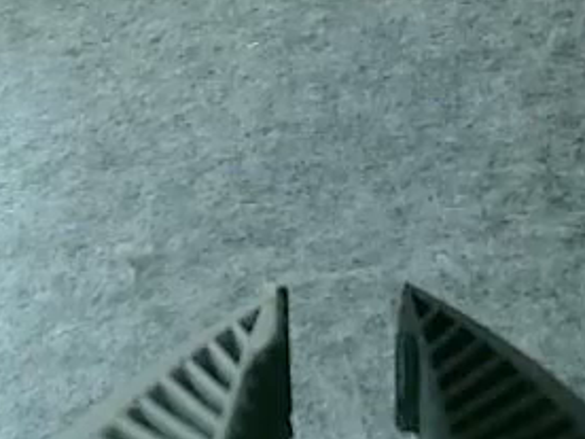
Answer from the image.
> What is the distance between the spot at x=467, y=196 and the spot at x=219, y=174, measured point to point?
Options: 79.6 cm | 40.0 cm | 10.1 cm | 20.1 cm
10.1 cm
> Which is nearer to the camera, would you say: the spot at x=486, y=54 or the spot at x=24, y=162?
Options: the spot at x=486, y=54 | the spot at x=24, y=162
the spot at x=486, y=54
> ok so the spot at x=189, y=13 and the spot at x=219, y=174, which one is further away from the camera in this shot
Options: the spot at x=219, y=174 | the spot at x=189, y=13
the spot at x=189, y=13
